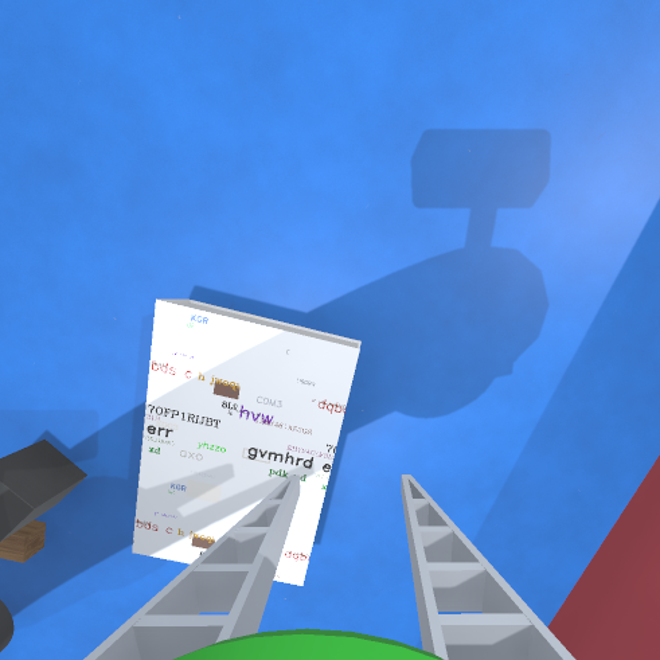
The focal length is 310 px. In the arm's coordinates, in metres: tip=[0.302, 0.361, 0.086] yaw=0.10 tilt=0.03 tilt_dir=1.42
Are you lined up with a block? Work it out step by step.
Block: pixel (30, 485)
Spot straight below the gripper: (357, 410)
Gap right in the image ~ -0.227 m
Gap up in the image ~ -0.042 m
Image right, in the arm's axes = (cos(yaw), sin(yaw)) = (cos(0.10), sin(0.10)) = (0.995, 0.100)
Image up, in the arm's axes = (-sin(yaw), cos(yaw)) = (-0.100, 0.995)
Move = gap right * image right + gap up * image up = -0.227 * (0.995, 0.100) + (-0.042) * (-0.100, 0.995) = (-0.222, -0.064) m
New position = tip + move = (0.302, 0.361) + (-0.222, -0.064) = (0.080, 0.297) m
Length of the move = sqrt((-0.222)**2 + (-0.064)**2) = 0.231 m
Lined up (within 0.02 m)? 0.231 >= 0.02, so no
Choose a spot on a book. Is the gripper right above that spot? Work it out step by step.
Book: pixel (235, 428)
Spot straight below the gripper: (357, 410)
Gap right in the image ~ -0.078 m
Gap up in the image ~ 0.002 m
Image right, in the arm's axes = (cos(yaw), sin(yaw)) = (cos(0.10), sin(0.10)) = (0.995, 0.100)
Image up, in the arm's axes = (-sin(yaw), cos(yaw)) = (-0.100, 0.995)
Move = gap right * image right + gap up * image up = -0.078 * (0.995, 0.100) + 0.002 * (-0.100, 0.995) = (-0.078, -0.006) m
New position = tip + move = (0.302, 0.361) + (-0.078, -0.006) = (0.224, 0.355) m
Length of the move = sqrt((-0.078)**2 + (-0.006)**2) = 0.078 m
Lined up (within 0.02 m)? 0.078 >= 0.02, so no
